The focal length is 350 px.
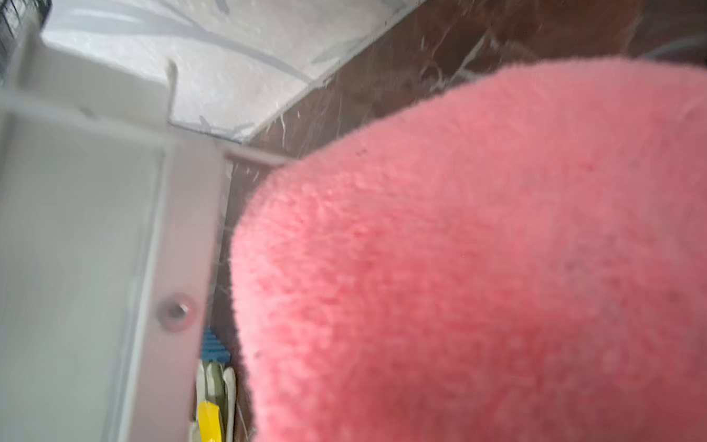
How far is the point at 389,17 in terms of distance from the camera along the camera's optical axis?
0.341m

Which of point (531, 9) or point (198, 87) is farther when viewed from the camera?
point (198, 87)

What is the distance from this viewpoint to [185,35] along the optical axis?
1.530 feet

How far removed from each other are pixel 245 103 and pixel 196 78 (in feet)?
0.291

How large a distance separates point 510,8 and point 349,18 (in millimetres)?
210

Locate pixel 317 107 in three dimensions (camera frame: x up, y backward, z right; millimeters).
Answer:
(136, -446, -45)

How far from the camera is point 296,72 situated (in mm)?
514

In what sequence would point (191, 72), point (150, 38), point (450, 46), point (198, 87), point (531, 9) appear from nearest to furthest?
point (531, 9) → point (450, 46) → point (150, 38) → point (191, 72) → point (198, 87)

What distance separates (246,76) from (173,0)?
0.151 metres

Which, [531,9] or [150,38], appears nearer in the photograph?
[531,9]

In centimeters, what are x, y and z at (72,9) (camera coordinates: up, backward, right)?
(24.7, -44.2, -34.9)

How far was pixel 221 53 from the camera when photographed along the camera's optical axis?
498 millimetres

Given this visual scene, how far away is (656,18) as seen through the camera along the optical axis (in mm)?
149

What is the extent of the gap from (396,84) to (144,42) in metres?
0.396

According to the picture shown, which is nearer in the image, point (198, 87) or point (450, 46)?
point (450, 46)

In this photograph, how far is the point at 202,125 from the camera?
76.7 cm

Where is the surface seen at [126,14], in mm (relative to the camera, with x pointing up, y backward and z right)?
(242, -442, -283)

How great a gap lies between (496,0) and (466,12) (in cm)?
2.5

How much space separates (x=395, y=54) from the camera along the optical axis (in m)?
0.318

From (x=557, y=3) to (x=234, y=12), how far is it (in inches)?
13.88

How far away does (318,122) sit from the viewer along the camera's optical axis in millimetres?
440

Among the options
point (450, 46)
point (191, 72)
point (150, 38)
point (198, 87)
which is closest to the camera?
point (450, 46)

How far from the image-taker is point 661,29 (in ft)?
0.484
